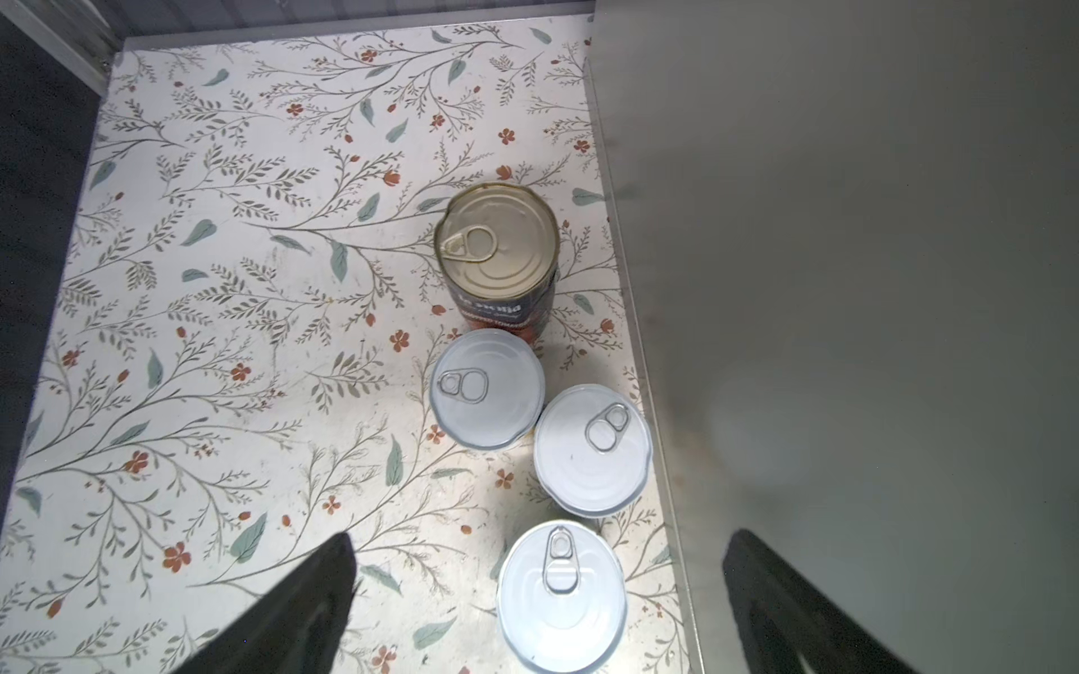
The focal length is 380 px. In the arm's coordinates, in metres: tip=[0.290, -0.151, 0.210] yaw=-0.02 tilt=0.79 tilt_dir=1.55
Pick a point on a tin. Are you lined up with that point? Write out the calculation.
Tin: at (561, 596)
Spot straight below the gripper: (534, 500)
Error right in the image ≈ 0.015 m
Error up in the image ≈ -0.043 m
Image right, in the arm's axes = (cos(yaw), sin(yaw)) = (cos(-0.02), sin(-0.02)) = (1.000, -0.020)
Image up, in the arm's axes = (-sin(yaw), cos(yaw)) = (0.020, 1.000)
Move = error right * image right + error up * image up = 0.015 * (1.000, -0.020) + (-0.043) * (0.020, 1.000) = (0.014, -0.043) m
New position = tip + move = (0.290, -0.151) + (0.014, -0.043) = (0.304, -0.194) m
Distance to move = sqrt(0.014^2 + (-0.043)^2) = 0.045 m
Lined up (within 0.02 m)? 0.045 >= 0.02, so no
